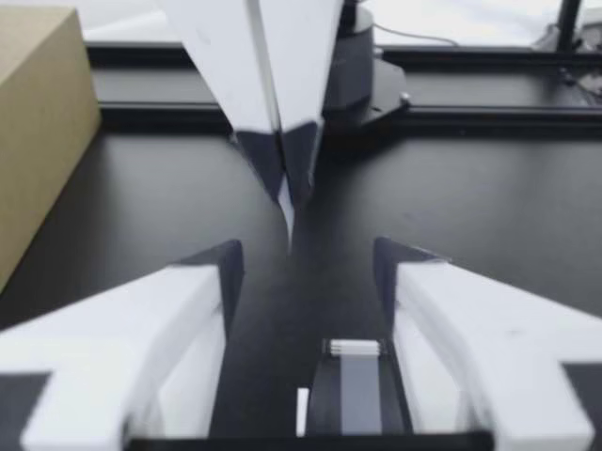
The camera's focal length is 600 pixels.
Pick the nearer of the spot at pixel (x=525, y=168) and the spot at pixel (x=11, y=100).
spot at pixel (x=11, y=100)
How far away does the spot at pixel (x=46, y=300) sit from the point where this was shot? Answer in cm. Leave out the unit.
42.2
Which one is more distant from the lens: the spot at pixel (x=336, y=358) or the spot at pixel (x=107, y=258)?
spot at pixel (x=107, y=258)
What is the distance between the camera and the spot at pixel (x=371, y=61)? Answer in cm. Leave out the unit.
61.2
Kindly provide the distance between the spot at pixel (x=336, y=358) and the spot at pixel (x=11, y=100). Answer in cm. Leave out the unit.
30.8
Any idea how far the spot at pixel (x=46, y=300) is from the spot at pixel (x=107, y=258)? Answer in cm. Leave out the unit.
5.4
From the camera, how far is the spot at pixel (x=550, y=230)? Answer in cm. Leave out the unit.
48.8
